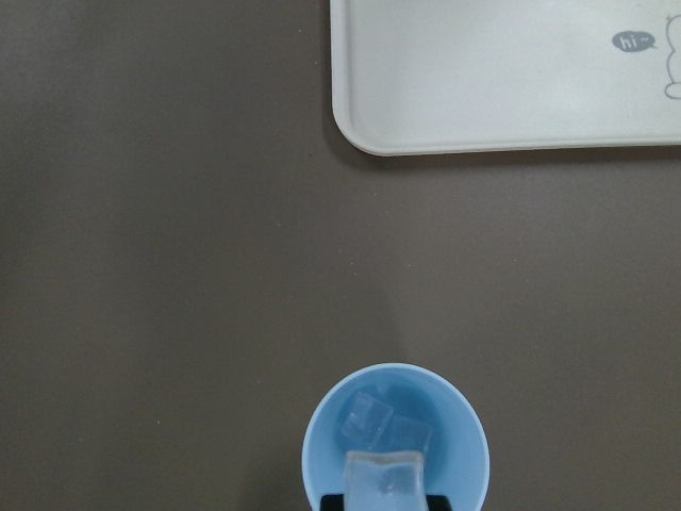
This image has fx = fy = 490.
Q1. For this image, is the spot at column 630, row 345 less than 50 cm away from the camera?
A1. Yes.

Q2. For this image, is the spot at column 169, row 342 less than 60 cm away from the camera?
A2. Yes.

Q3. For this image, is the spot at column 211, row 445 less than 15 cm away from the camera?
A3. No.

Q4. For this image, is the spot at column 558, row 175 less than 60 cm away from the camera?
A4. Yes.

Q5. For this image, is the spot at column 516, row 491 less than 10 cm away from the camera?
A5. No.

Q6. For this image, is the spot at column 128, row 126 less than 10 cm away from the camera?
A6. No.

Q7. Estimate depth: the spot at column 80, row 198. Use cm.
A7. That's 31.8 cm.

